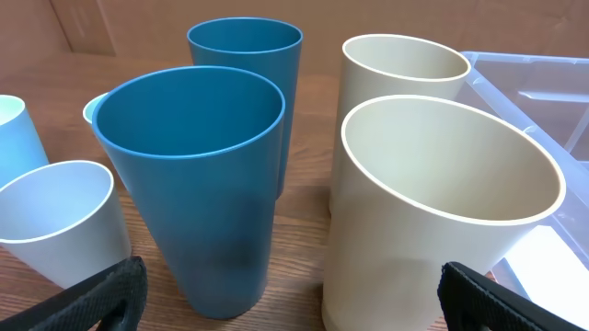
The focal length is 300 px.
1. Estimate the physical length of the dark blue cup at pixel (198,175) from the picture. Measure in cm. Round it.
14
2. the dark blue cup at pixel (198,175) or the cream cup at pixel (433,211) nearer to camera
cream cup
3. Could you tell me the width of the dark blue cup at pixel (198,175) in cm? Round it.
8
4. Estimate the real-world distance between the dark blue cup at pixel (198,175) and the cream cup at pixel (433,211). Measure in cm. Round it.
9
